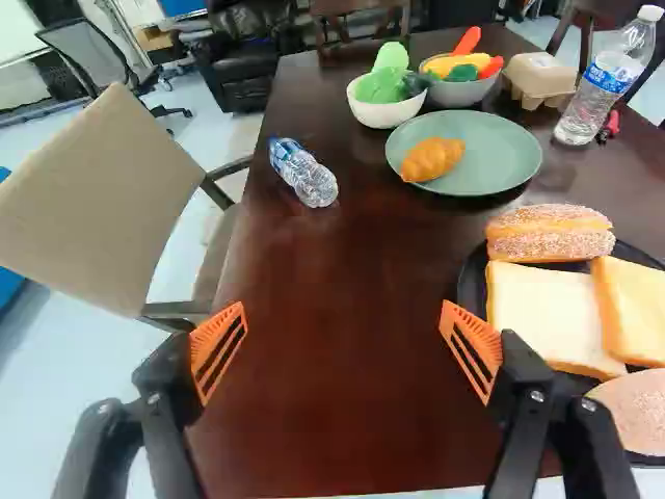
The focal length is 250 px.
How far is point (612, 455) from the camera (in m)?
0.081
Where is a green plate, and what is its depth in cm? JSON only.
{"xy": [502, 156], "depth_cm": 42.5}
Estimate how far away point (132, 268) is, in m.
0.494
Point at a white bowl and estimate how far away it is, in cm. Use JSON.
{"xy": [391, 114], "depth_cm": 48.4}
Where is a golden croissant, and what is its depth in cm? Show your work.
Position in the image: (432, 156)
Endpoints: (433, 137), (433, 178)
Span in pixels = 178 - 137 = 41 px
Actual span: about 6.5 cm
Depth = focal length * actual span / span in pixels = 250 * 6.5 / 41 = 39.6 cm
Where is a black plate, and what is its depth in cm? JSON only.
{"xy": [472, 288], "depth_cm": 29.1}
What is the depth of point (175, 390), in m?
0.099
